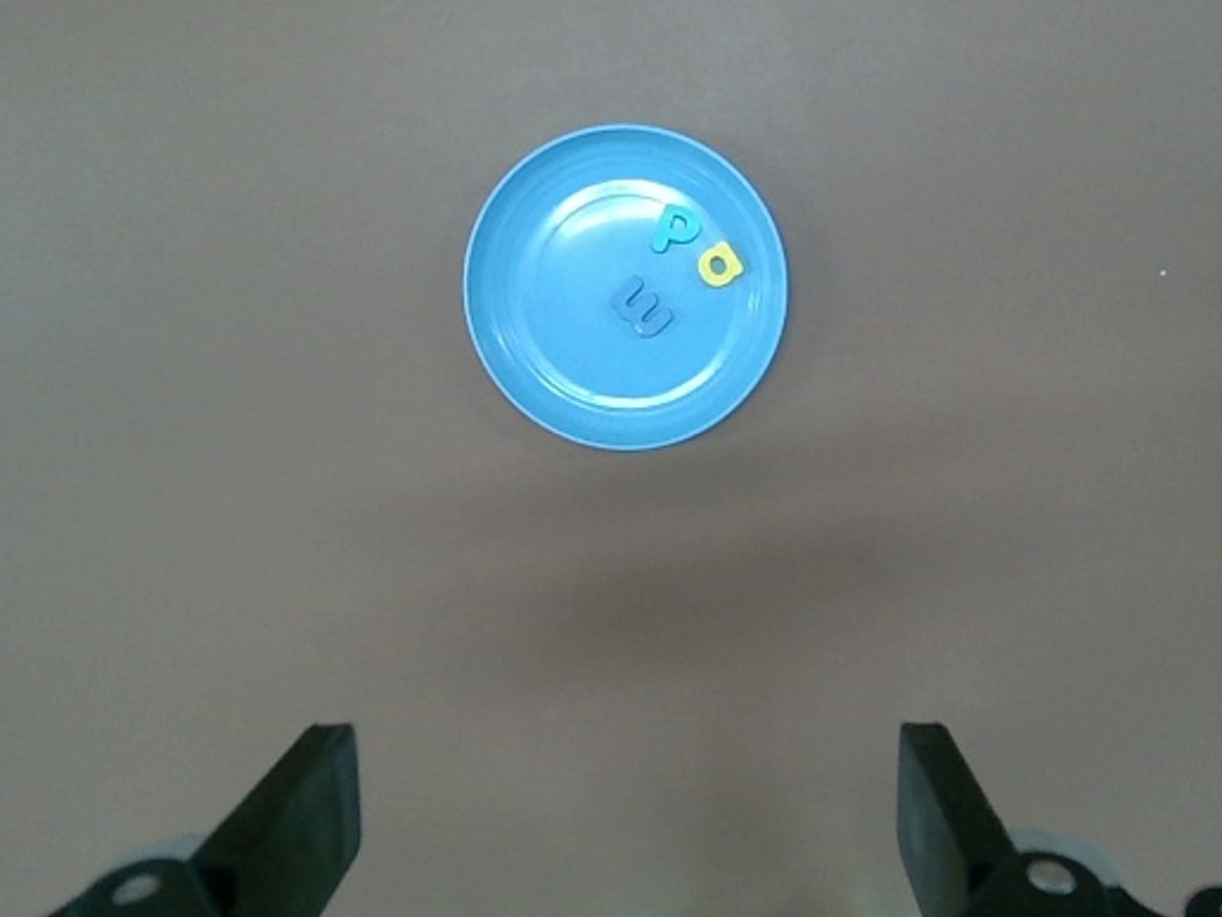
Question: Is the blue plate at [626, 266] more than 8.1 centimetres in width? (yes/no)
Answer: yes

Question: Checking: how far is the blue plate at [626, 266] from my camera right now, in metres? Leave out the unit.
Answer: 0.575

